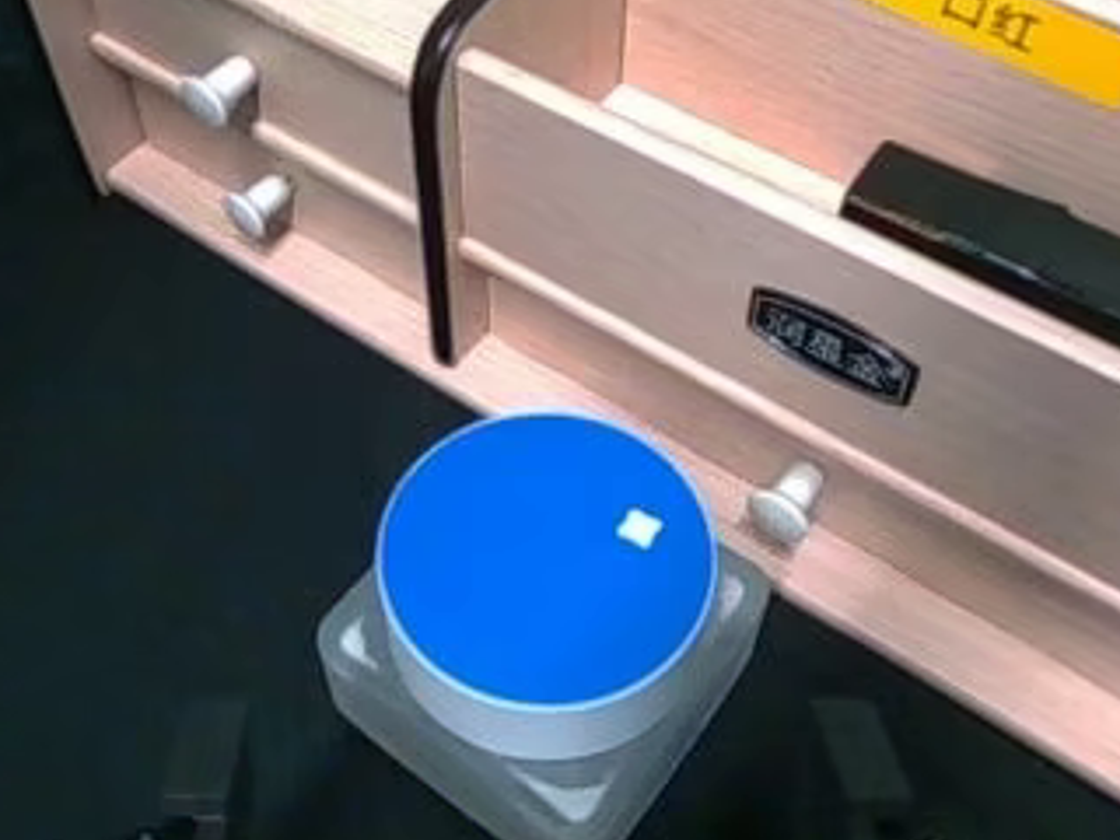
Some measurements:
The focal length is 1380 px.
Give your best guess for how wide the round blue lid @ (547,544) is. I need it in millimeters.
Approx. 52 millimeters

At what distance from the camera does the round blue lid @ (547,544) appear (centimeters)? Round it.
Approx. 22 centimeters

